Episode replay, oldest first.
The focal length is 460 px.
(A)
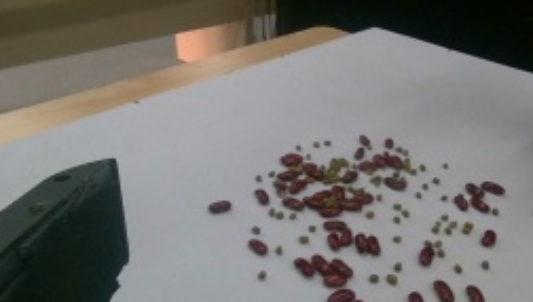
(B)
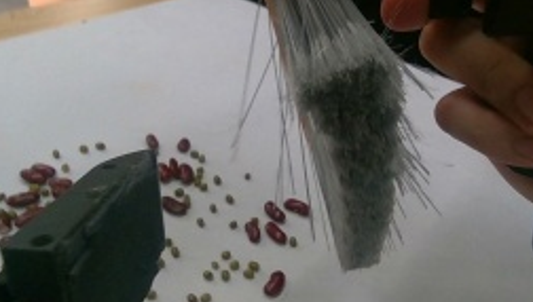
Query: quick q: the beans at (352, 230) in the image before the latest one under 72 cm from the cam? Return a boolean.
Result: True
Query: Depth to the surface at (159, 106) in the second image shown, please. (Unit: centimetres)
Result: 36.4 cm
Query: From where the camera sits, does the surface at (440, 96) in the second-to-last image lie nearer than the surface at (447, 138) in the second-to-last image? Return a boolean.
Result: False
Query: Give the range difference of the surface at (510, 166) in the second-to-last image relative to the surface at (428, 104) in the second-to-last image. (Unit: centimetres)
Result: -10.3 cm
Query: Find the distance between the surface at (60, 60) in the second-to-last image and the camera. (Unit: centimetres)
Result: 152.9 cm
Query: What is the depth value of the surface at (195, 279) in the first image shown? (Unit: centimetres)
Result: 26.1 cm
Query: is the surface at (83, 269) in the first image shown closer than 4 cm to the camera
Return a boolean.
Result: False
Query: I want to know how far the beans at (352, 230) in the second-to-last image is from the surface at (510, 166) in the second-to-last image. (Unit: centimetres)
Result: 16.5 cm
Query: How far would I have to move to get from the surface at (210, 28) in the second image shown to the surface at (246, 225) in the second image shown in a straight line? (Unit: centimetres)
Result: 30.2 cm
